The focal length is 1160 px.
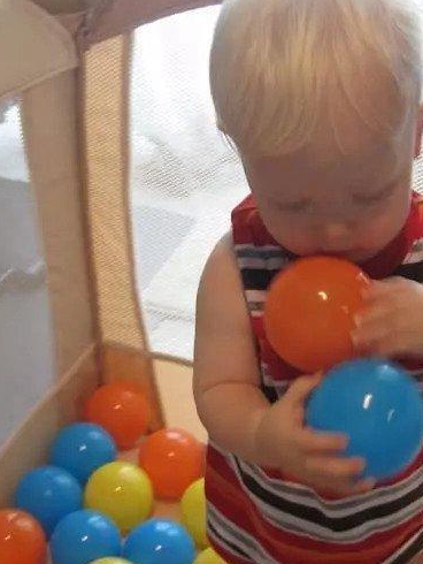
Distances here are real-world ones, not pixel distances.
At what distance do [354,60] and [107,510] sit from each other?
71cm

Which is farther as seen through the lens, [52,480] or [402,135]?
[52,480]

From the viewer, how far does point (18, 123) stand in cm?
108

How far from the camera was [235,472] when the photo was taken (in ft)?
2.75

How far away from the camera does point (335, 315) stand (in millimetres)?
668

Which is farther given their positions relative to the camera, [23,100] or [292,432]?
[23,100]

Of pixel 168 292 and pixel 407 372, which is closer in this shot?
pixel 407 372

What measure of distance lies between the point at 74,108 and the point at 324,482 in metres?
0.60

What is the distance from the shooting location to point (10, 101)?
3.46 ft

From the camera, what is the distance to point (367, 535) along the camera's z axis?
82cm

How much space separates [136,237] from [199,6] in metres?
0.27

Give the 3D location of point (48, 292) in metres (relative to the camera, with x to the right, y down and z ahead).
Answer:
(-0.17, 0.01, 1.21)

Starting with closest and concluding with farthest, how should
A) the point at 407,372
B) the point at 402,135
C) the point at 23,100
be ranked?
the point at 402,135
the point at 407,372
the point at 23,100

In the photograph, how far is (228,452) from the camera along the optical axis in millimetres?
839

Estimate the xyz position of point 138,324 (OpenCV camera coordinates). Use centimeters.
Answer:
(-8, 5, 128)

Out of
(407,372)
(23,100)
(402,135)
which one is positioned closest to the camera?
(402,135)

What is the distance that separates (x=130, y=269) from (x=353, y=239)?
57 centimetres

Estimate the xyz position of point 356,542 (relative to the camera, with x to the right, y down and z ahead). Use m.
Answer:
(0.10, 0.19, 0.82)

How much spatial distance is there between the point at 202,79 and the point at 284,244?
412 millimetres

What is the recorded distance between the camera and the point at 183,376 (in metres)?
1.28

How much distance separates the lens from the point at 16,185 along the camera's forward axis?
1120 millimetres

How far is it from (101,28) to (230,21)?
1.52 feet

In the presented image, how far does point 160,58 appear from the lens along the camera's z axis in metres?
1.10
